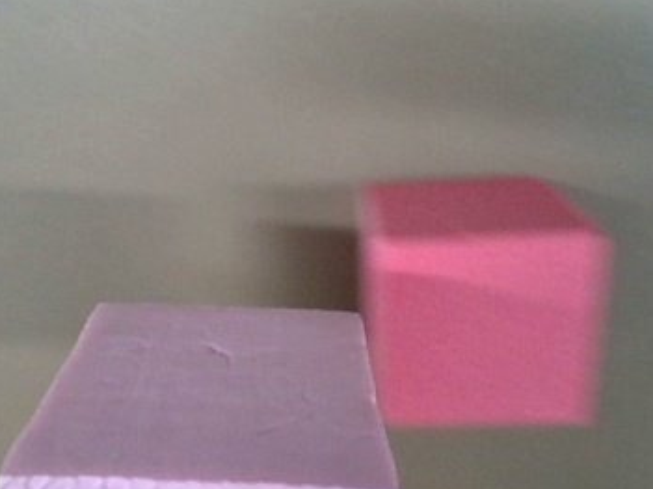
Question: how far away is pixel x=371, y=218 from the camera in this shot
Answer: roughly 0.223 m

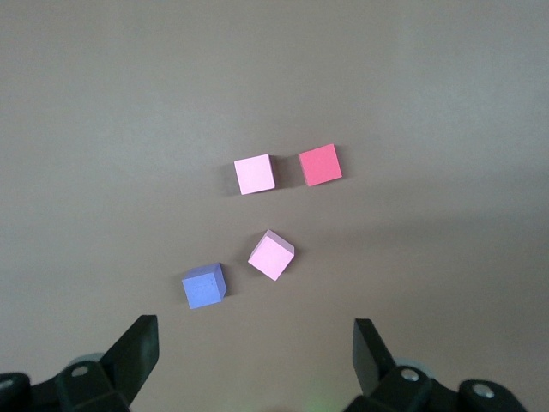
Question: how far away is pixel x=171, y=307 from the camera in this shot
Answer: roughly 0.678 m

